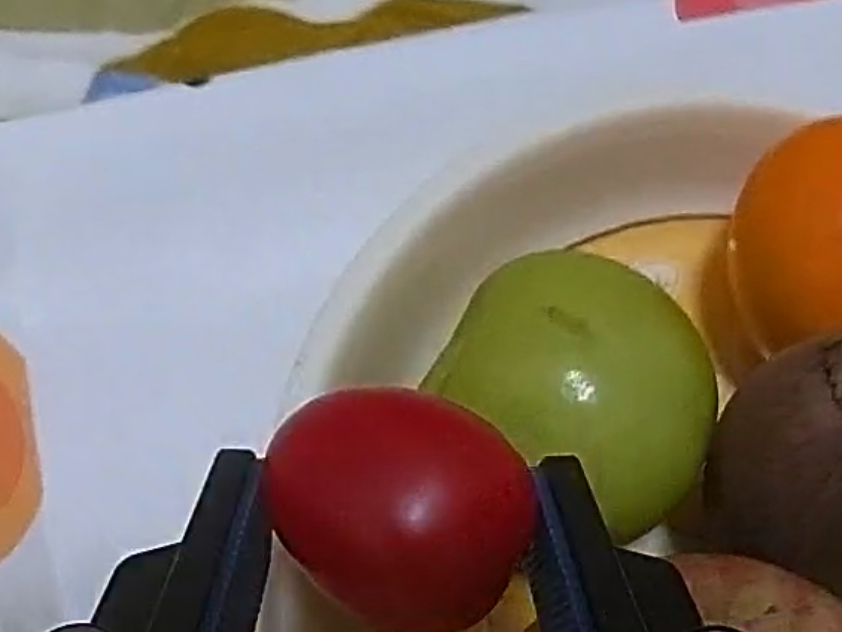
To drag a cursor across this photo from the small red tomato at column 395, row 510 to the green apple, which way would you move the mouse, right or left?
1: right
2: left
Answer:
1
When the small red tomato at column 395, row 510 is pulled away from the green apple, which side of the small red tomato at column 395, row 510 goes last, right or left?
1: left
2: right
Answer:
2
